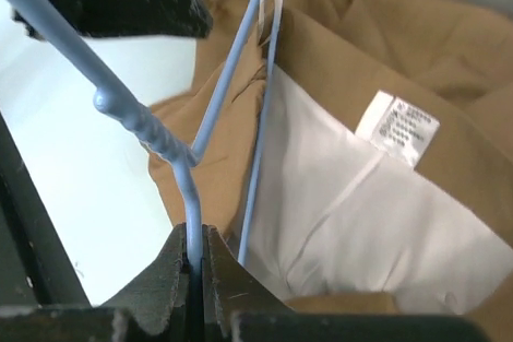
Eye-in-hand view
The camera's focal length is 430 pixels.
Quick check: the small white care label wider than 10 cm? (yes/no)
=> No.
